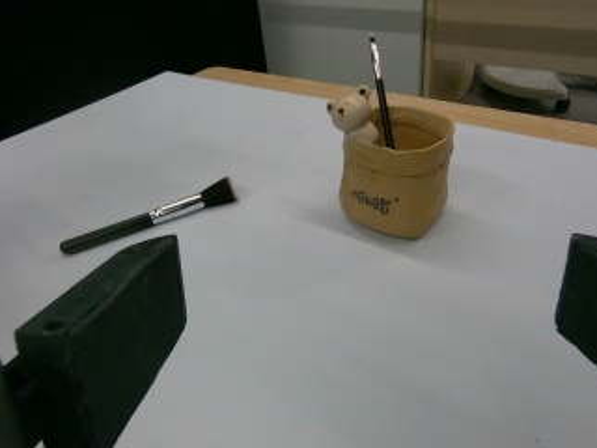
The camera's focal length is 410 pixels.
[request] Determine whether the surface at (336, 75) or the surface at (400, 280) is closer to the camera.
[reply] surface at (400, 280)
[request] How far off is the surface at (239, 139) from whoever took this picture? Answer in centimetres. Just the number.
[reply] 47.3
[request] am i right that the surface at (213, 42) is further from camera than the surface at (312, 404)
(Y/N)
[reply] Y
